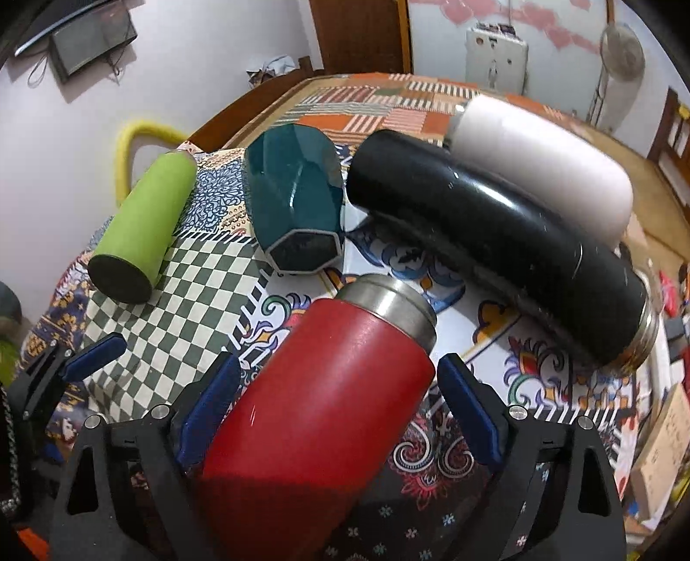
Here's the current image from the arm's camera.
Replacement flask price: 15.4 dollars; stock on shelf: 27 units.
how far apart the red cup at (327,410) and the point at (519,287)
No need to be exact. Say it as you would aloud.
eleven centimetres
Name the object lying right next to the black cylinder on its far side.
A white cylinder is lying next to the black cylinder.
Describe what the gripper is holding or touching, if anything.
A red cylinder with a silver end is between the fingers, though it is not clear whether they are gripping it.
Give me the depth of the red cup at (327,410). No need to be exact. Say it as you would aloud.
eight centimetres
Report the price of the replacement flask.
15.4 dollars
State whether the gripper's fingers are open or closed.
Open, fingers spread apart
